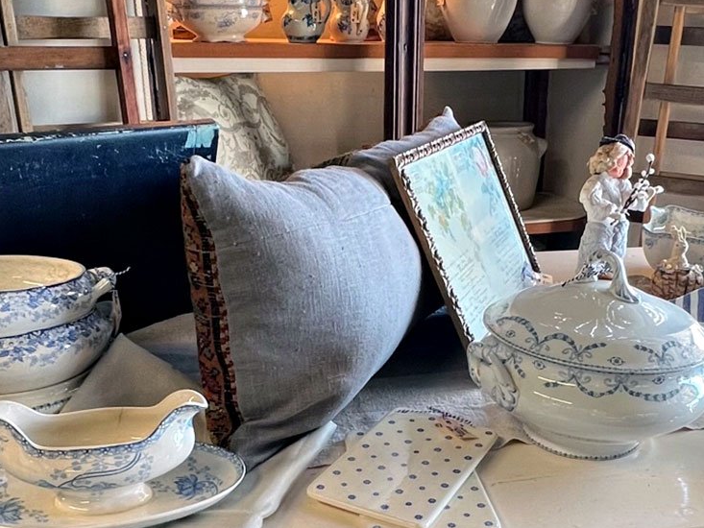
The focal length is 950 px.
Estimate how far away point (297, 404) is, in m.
0.907
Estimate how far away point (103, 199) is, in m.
1.058
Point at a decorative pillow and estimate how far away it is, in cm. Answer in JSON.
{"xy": [291, 297], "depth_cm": 88.0}
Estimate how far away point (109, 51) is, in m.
1.792
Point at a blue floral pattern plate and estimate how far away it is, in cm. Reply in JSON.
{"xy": [53, 520], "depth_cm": 77.5}
